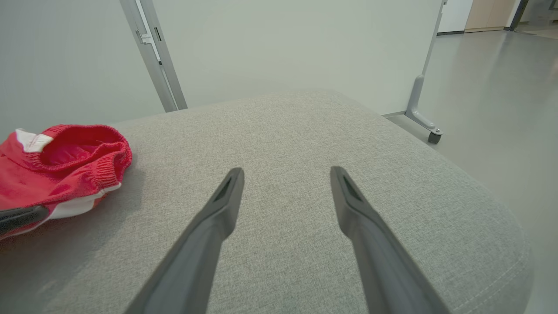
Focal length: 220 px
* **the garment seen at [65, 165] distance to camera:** 214 mm.
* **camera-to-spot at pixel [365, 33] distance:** 759 mm.
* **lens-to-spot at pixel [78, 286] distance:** 170 mm.
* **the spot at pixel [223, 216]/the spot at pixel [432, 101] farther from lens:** The spot at pixel [432, 101].
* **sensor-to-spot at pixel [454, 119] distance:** 1085 mm.
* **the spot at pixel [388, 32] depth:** 780 mm.
